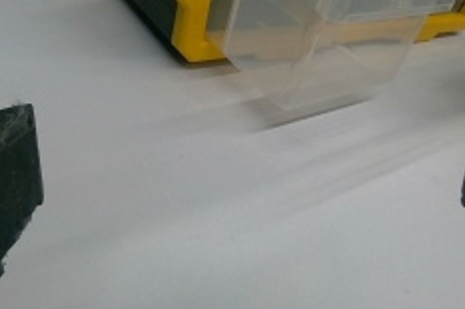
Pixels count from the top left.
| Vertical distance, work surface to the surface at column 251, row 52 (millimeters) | 43 |
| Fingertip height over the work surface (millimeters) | 105 |
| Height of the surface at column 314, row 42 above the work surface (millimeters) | 72 |
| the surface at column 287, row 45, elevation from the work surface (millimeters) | 62 |
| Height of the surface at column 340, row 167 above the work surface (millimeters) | 0 |
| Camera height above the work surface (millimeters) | 171 |
